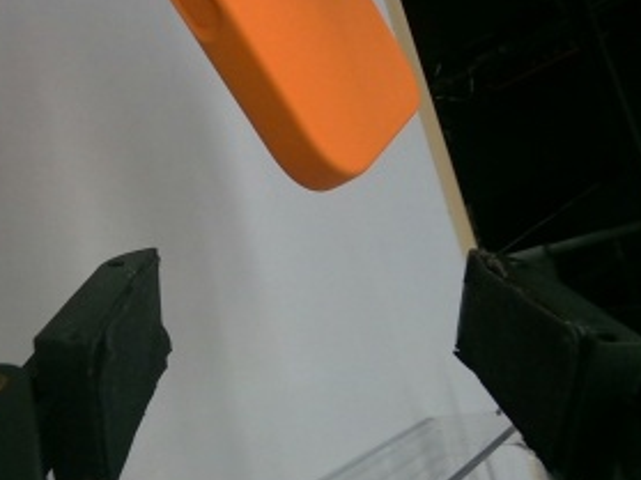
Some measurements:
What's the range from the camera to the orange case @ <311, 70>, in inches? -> 4.3 in
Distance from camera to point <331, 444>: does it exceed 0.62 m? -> no
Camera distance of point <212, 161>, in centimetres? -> 26.5 cm
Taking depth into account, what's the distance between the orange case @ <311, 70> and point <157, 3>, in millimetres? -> 204 mm
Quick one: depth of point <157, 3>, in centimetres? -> 26.8 cm
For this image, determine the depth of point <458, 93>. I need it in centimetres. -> 200.5 cm
